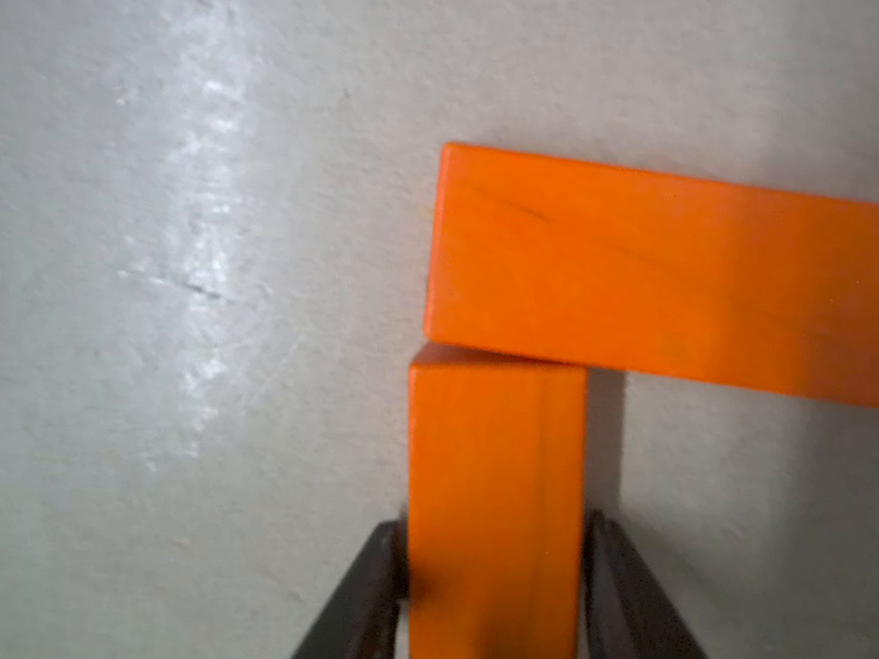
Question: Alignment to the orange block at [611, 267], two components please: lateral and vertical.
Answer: 0.017 metres to the right / 0.055 metres up

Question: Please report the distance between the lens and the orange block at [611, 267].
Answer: ~0.077 metres

